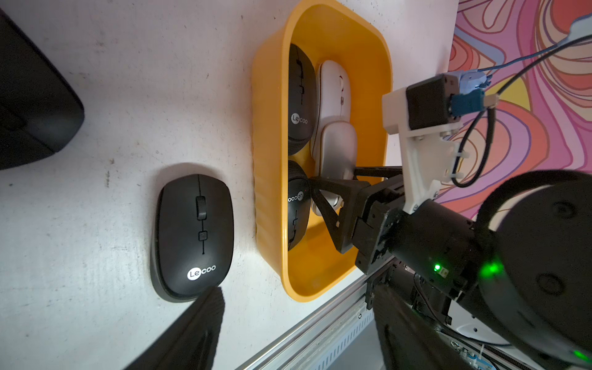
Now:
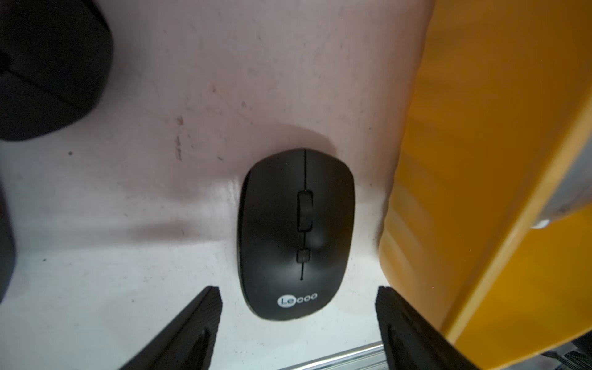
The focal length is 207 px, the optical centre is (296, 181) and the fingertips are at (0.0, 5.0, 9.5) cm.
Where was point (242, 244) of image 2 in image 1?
[158, 236]
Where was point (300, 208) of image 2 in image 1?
[198, 206]
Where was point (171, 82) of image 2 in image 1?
[109, 139]
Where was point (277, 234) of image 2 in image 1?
[184, 224]
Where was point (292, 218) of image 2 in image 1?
[193, 212]
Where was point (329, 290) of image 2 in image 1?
[224, 264]
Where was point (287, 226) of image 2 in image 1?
[191, 218]
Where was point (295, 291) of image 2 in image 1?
[200, 264]
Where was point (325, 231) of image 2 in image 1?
[215, 220]
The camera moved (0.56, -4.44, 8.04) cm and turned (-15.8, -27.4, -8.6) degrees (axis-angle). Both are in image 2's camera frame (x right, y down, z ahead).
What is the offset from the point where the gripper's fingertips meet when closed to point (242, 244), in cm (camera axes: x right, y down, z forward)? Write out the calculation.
Same point in image 1: (158, 236)
Lens distortion: small
With the camera's turn undone = (158, 236) rotated by (15.8, 27.4, 8.6) degrees = (273, 162)
Disparity in y = 162 - 244 = -82 px
Pixels from centre = 162 - 181 = -19 px
Depth = (focal length * move down - pixels from centre * move ahead) / disparity = (207 * (-4.44) - (-19) * 8.04) / (-82) = (-919.08 - (-152.76)) / (-82) = -766.32 / (-82) = 9.3 cm
Right of the camera = (x - centre x) * depth / focal length = (242 - 296) * 9.3 / 207 = -2.4 cm
Down from the camera = (y - centre y) * depth / focal length = (244 - 181) * 9.3 / 207 = 2.8 cm
From the fingertips = (right, down, depth) - fingertips = (-2.4, 2.8, 9.3) - (0.0, 5.0, 9.5) = (-2.4, -2.2, -0.2) cm
Would closing now pinch that exact spot? no
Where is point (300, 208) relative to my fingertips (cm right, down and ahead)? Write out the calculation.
Same point in image 1: (198, 206)
Lens distortion: small
With the camera's turn undone = (198, 206) rotated by (15.8, 27.4, 8.6) degrees = (305, 141)
Disparity in y = 141 - 208 = -67 px
Pixels from centre = 141 - 181 = -40 px
Depth = (focal length * move down - pixels from centre * move ahead) / disparity = (207 * (-4.44) - (-40) * 8.04) / (-67) = (-919.08 - (-321.6)) / (-67) = -597.48 / (-67) = 8.9 cm
Right of the camera = (x - centre x) * depth / focal length = (300 - 296) * 8.9 / 207 = 0.2 cm
Down from the camera = (y - centre y) * depth / focal length = (208 - 181) * 8.9 / 207 = 1.2 cm
From the fingertips = (right, down, depth) - fingertips = (0.2, 1.2, 8.9) - (0.0, 5.0, 9.5) = (0.2, -3.8, -0.6) cm
Would closing now pinch that exact spot? no
